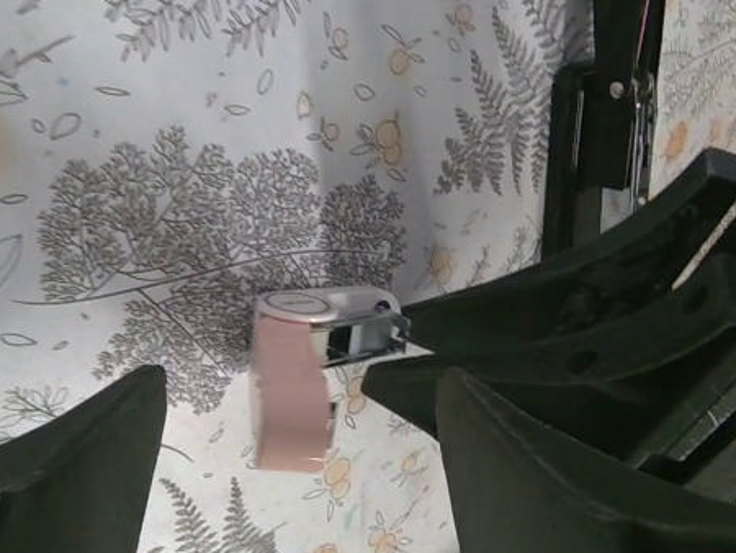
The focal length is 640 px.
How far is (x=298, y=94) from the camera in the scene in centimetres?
19.6

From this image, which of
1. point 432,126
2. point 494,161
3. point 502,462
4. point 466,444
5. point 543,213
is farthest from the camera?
point 543,213

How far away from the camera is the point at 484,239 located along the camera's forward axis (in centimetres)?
27.5

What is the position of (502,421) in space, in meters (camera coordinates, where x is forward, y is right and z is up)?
(0.105, 0.022, -0.024)

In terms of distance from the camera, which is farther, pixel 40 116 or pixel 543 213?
pixel 543 213

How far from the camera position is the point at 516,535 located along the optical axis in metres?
0.091

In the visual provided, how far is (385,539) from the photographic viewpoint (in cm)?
28.8

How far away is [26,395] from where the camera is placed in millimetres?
164

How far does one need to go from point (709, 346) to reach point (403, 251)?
116mm

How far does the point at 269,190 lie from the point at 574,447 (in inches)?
5.12

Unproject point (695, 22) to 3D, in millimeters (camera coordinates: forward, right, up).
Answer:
(338, 165, 129)

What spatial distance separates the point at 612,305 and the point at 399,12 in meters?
0.117

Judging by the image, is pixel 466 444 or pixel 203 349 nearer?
pixel 466 444

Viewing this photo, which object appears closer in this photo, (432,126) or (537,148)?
(432,126)

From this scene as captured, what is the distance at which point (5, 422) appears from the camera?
0.162 metres

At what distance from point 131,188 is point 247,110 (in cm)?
4.2

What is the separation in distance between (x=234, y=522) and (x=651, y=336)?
15.5 centimetres

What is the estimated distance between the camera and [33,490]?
2.92 inches

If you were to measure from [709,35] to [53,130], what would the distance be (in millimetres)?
336

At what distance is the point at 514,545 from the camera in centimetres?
9.2

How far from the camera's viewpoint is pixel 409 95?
0.225 meters

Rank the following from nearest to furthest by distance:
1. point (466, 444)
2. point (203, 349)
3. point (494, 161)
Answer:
point (466, 444) → point (203, 349) → point (494, 161)

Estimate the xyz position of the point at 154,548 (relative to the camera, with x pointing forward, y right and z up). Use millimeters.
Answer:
(206, -72, -92)
